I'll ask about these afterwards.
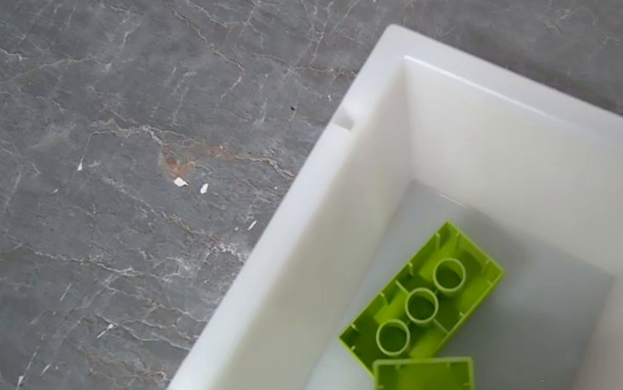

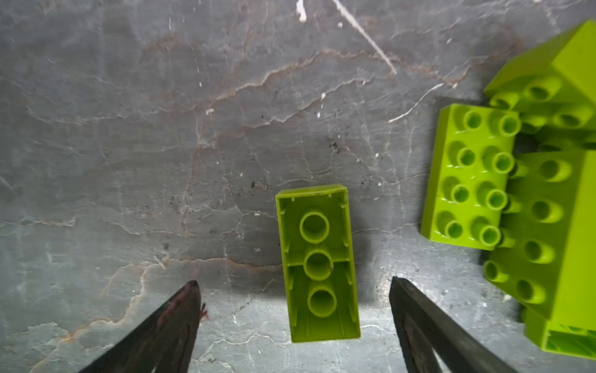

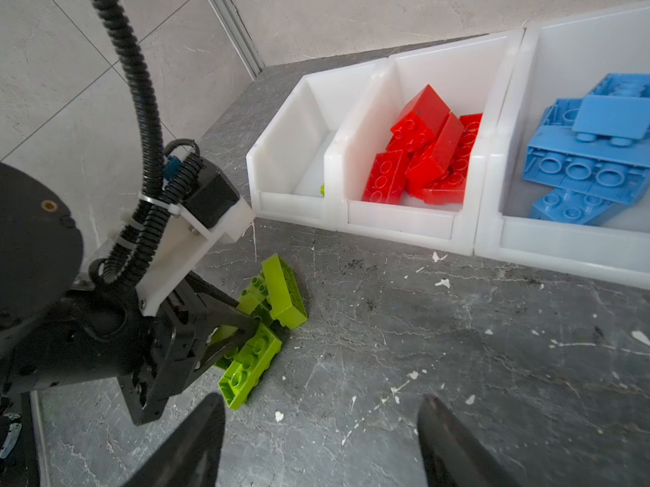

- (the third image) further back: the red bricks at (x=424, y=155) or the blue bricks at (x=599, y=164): The red bricks.
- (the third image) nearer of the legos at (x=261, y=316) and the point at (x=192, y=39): The legos at (x=261, y=316).
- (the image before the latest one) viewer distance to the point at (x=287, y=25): 11.1 centimeters.
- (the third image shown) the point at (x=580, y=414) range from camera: 16.1 centimeters.
